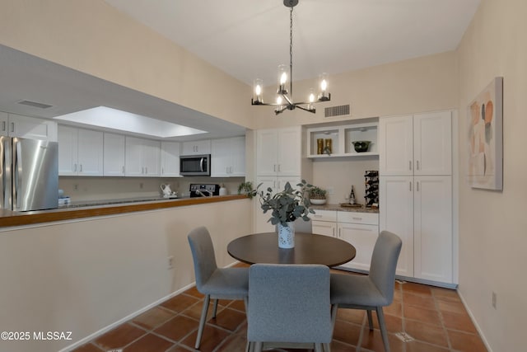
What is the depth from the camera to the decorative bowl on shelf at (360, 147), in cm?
346.4
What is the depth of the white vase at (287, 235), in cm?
197.4
